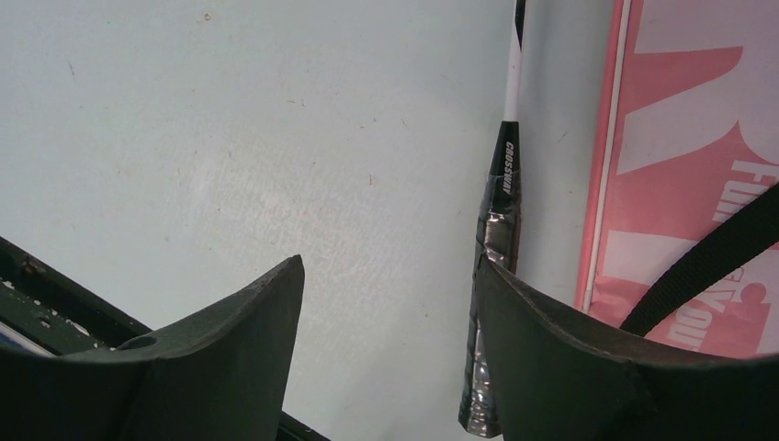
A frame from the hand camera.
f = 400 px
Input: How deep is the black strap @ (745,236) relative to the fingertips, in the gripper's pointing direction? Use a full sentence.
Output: In the gripper's forward direction, the gap from the tips to the black strap @ (745,236) measures 2.5cm.
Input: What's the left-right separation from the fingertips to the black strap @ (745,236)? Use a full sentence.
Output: For the fingers to line up with the black strap @ (745,236), the hand should shift 16.2cm to the right.
